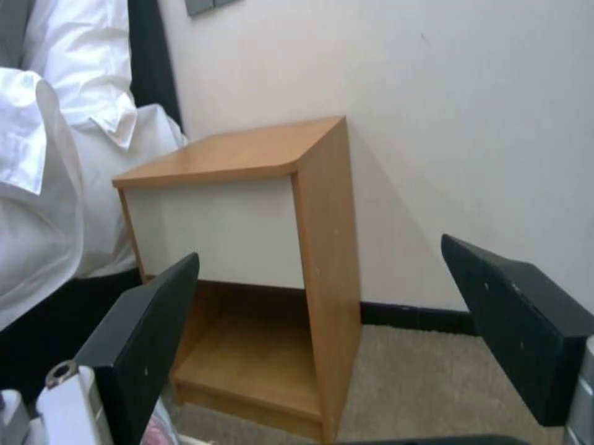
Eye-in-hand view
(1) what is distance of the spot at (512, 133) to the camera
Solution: approximately 61.1 centimetres
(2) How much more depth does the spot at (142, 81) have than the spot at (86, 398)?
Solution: approximately 73.3 centimetres
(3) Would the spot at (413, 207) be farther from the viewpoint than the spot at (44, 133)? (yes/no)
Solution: yes
